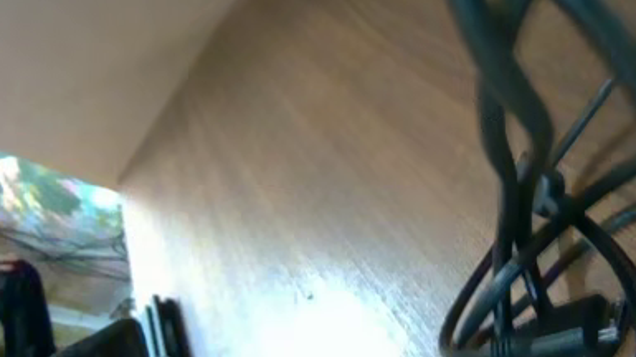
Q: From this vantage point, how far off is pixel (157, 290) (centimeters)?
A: In this image, the depth of pixel (157, 290) is roughly 59.7 centimeters.
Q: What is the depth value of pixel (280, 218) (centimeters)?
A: The camera sees pixel (280, 218) at a depth of 47.1 centimeters.
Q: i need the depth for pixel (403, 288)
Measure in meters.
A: The estimated depth of pixel (403, 288) from the camera is 0.330 meters.
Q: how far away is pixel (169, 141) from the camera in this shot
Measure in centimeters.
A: From where the picture was taken, pixel (169, 141) is about 76.1 centimeters away.
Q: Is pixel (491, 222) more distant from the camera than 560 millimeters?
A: No.
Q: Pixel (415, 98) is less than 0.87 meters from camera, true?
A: Yes.
